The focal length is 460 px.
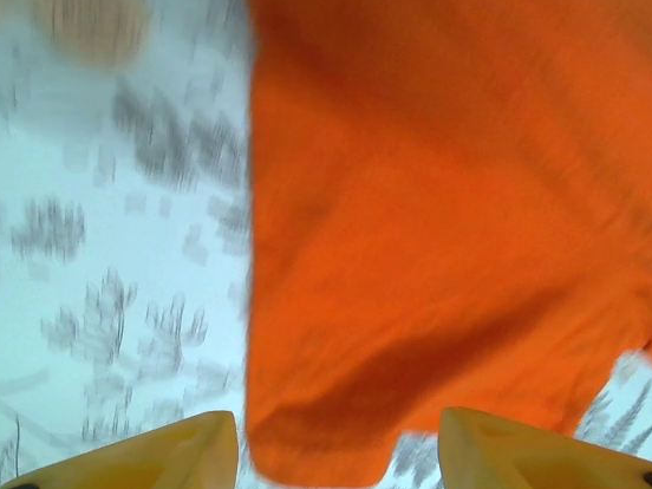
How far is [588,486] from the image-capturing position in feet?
0.213

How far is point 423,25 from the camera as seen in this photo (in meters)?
0.145

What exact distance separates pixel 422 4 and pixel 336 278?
0.094 metres

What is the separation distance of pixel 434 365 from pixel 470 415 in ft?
0.349

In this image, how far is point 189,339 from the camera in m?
0.166

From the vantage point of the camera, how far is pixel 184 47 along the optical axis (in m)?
0.136

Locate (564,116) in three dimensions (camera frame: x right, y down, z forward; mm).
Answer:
(84, -45, 162)

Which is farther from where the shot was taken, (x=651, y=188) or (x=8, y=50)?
(x=651, y=188)

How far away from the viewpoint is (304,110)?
0.148 meters

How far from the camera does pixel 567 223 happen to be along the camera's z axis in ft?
0.576

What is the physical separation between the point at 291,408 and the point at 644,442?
19.1cm

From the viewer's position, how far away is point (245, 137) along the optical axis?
0.148 metres

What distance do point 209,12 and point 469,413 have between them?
0.126 metres

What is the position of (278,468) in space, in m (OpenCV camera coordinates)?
(-0.020, 0.094, 0.189)

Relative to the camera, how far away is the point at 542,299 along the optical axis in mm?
185

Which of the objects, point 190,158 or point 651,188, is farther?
point 651,188

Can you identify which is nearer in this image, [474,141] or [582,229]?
[474,141]

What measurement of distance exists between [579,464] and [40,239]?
0.507ft

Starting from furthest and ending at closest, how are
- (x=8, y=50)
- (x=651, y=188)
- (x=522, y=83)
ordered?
(x=651, y=188) > (x=522, y=83) > (x=8, y=50)

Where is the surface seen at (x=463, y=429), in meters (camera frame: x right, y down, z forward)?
(0.023, 0.031, 0.076)

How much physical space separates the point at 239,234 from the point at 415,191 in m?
0.063

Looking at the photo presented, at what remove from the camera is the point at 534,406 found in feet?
0.669

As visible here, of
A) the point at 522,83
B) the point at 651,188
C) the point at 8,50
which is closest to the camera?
the point at 8,50
